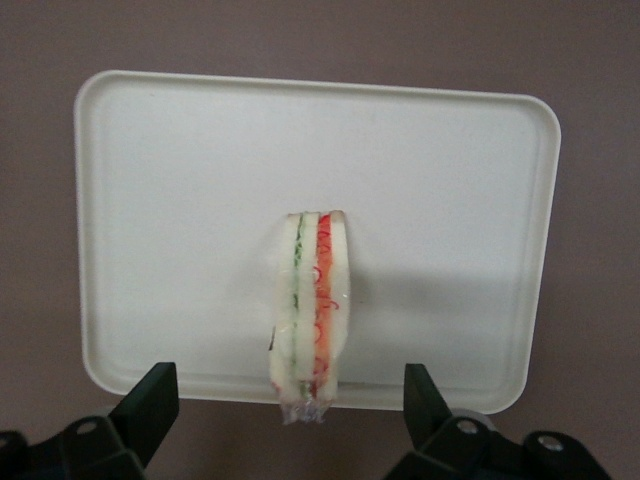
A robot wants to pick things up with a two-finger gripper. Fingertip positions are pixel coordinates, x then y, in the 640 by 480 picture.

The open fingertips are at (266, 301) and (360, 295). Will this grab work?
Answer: Yes

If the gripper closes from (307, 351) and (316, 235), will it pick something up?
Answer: No

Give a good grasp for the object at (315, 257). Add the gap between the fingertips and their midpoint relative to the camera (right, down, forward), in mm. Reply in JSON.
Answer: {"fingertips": [[261, 311], [364, 314]], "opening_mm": 71, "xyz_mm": [-7, 47, 268]}

